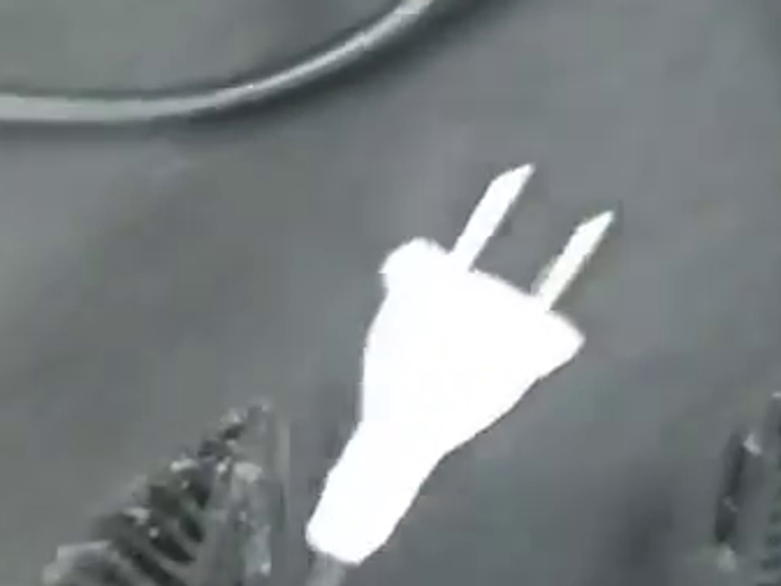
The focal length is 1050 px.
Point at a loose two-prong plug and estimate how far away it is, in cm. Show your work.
Position in the image: (448, 346)
Edge pixels: (383, 302), (496, 418)
Apparent span = sqrt((496 - 383)**2 + (418 - 302)**2) = 162 px
Real span ~ 2.2 cm
Depth = focal length * real span / apparent span = 1050 * 2.2 / 162 = 14.3 cm
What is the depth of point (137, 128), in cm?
12.5
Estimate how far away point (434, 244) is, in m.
0.13
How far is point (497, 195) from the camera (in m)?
0.13
